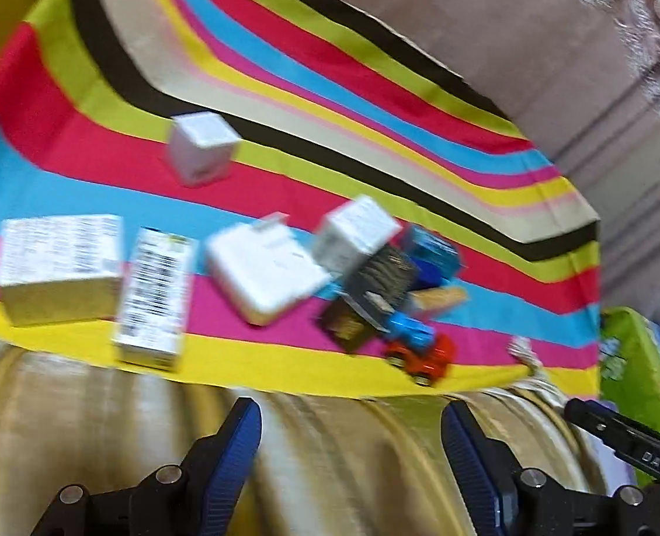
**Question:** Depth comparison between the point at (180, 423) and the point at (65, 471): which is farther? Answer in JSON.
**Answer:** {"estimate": "point at (180, 423)"}

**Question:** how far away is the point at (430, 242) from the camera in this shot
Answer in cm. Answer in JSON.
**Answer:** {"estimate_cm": 33.4}

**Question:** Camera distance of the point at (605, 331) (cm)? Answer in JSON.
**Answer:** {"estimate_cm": 61.1}

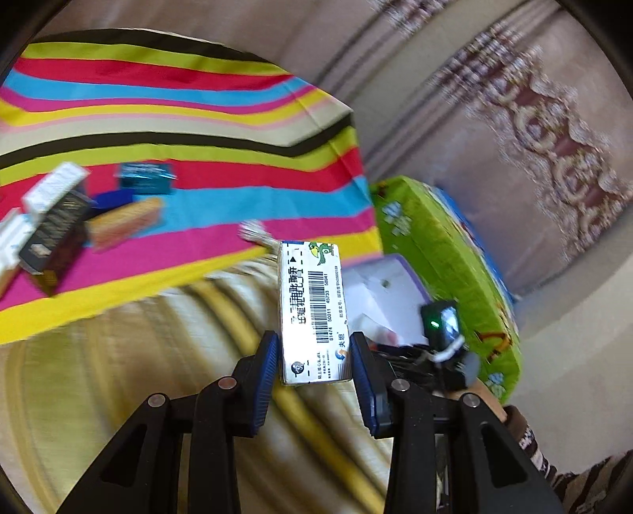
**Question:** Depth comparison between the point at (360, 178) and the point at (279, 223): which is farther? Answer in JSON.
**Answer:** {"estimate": "point at (360, 178)"}

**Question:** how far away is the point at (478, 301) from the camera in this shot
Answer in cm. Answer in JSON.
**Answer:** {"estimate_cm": 54.0}

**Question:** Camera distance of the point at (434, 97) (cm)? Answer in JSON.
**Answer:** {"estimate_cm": 74.1}

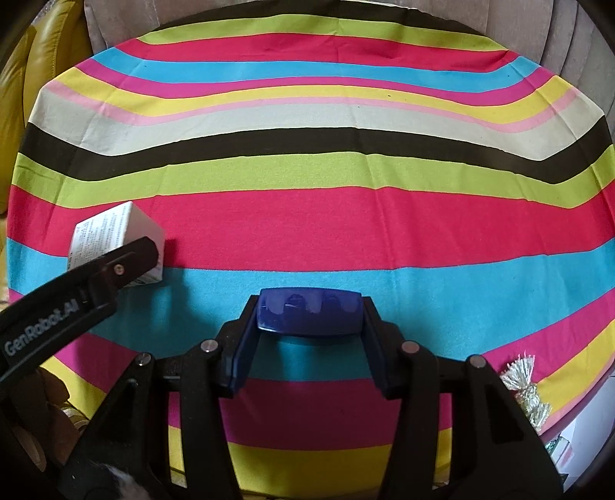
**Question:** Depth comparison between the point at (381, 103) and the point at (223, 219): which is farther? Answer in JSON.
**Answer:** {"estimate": "point at (381, 103)"}

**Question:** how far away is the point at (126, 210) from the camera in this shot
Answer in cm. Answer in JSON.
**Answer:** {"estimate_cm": 10.2}

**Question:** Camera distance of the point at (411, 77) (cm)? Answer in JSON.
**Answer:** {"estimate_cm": 31.0}

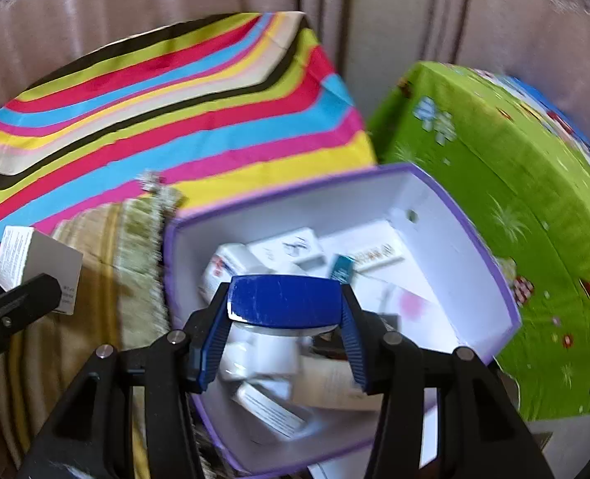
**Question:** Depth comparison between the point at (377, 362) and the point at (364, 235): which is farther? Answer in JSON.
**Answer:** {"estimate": "point at (364, 235)"}

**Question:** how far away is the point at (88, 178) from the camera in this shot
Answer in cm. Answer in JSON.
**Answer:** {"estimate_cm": 27.7}

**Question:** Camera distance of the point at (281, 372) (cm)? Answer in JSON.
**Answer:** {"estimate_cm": 19.6}

